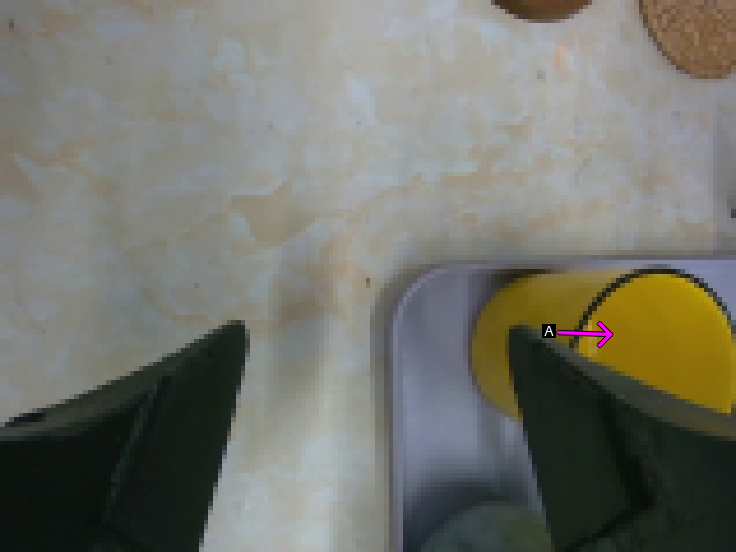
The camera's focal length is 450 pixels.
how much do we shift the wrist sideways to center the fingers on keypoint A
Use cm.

right 12.9

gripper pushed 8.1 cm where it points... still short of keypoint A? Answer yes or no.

No.

